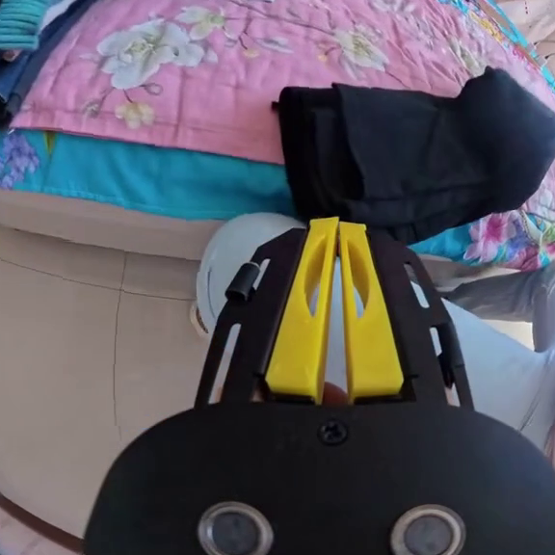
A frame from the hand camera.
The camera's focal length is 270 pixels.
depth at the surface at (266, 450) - 53 millimeters.
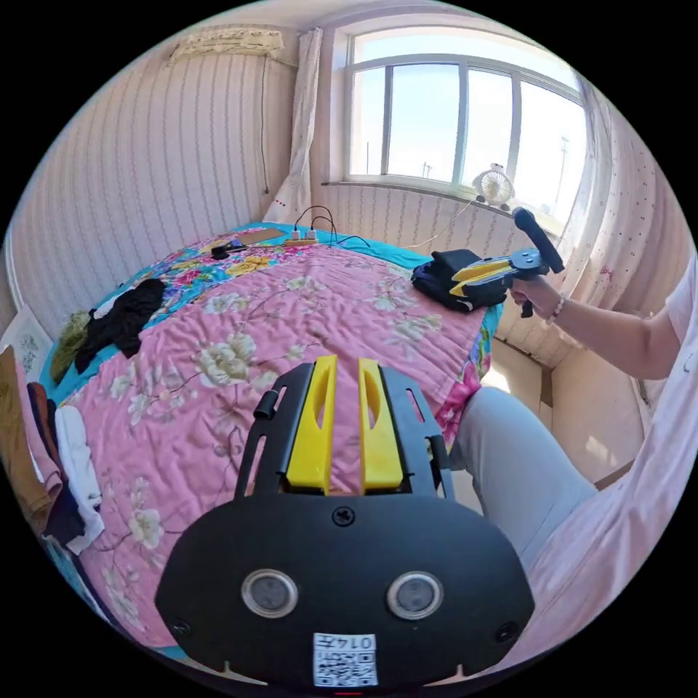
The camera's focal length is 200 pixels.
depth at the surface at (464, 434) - 378 millimeters.
